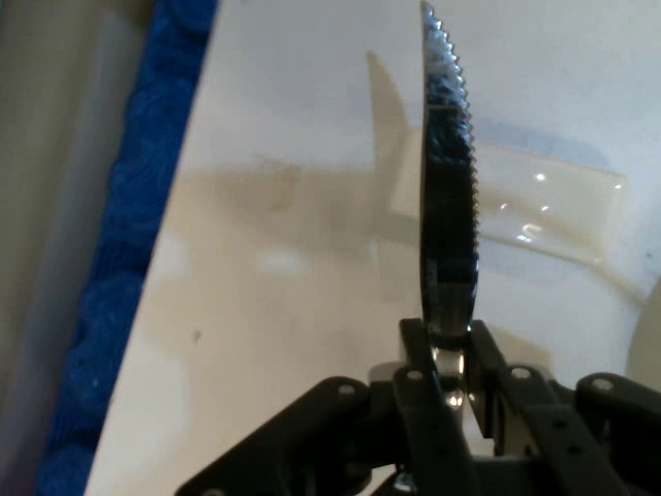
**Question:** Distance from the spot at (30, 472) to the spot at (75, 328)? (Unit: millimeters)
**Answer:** 174

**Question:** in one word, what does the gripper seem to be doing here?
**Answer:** holding

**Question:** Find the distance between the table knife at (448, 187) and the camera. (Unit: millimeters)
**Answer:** 147

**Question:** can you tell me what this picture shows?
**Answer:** a black gripper is holding a shiny serrated knife upright in view over a white surface, with a clear shiny strip on it and a bumpy blue edge on the left.

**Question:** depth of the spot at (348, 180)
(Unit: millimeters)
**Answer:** 238

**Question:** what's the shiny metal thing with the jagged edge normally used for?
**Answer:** cutting food

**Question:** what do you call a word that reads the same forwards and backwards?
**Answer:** it's called a palindrome.

